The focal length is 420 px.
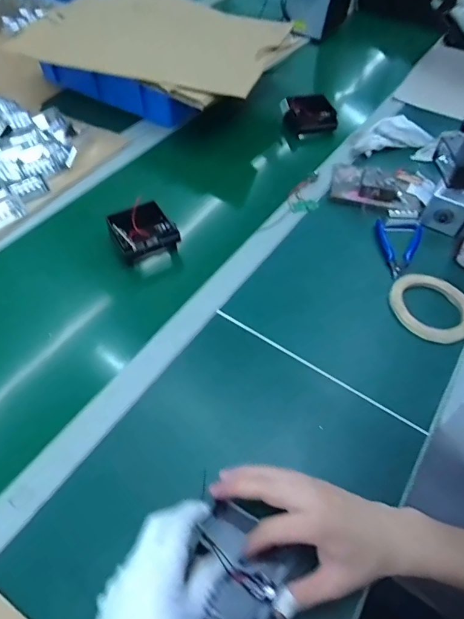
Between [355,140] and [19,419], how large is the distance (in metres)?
0.963

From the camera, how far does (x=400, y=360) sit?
572 millimetres

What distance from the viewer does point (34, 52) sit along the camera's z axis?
0.937 m

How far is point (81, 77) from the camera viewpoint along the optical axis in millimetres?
867

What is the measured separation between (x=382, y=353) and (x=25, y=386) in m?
0.828

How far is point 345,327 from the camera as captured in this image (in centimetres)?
59.8

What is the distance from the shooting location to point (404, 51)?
1.325 meters

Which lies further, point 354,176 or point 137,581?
point 354,176

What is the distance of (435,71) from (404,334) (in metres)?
1.114

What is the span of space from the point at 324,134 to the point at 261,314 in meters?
0.474

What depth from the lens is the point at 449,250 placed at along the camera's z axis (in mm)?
661

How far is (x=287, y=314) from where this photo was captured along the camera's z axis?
2.003 ft

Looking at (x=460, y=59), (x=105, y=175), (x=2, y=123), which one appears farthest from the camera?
(x=460, y=59)

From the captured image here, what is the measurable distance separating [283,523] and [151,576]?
0.119 m

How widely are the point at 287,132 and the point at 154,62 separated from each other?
1.165 ft

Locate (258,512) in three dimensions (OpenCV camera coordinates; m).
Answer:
(0.024, 0.187, 0.389)

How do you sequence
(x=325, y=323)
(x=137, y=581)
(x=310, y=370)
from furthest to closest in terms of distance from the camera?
(x=325, y=323), (x=310, y=370), (x=137, y=581)

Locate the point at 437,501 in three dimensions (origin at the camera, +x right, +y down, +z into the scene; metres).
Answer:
(0.297, 0.276, 0.618)

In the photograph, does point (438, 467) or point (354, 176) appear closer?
point (438, 467)

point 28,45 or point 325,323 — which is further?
point 28,45

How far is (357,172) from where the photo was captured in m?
0.749

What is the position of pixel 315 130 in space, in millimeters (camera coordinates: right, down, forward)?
(172, -370, 863)

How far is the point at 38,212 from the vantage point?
2.211 feet
